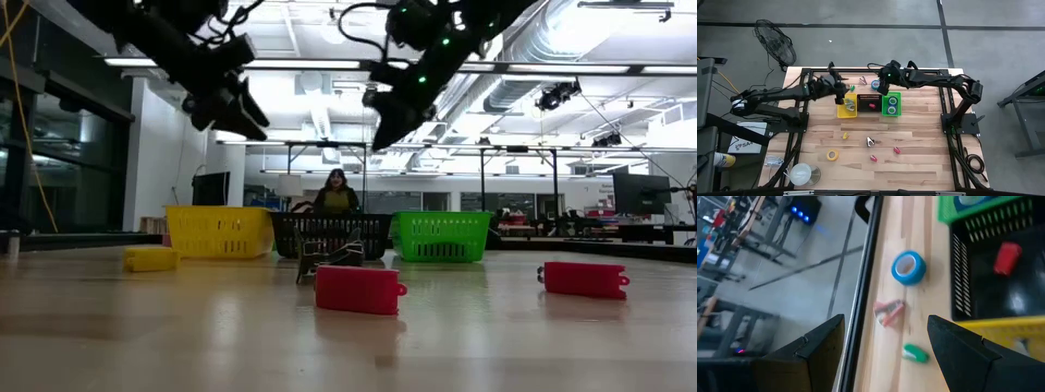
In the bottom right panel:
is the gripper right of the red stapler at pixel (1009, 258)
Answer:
nope
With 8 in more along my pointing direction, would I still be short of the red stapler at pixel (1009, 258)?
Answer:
nope
